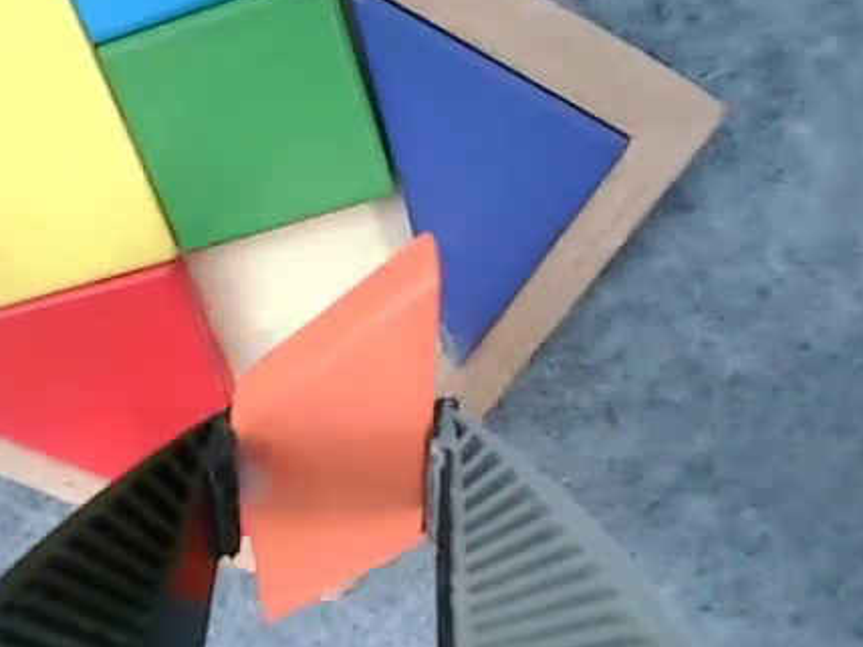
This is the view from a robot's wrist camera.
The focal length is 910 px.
The green square measures 34 millimetres across.
In this image, the depth of the green square is roughly 132 millimetres.
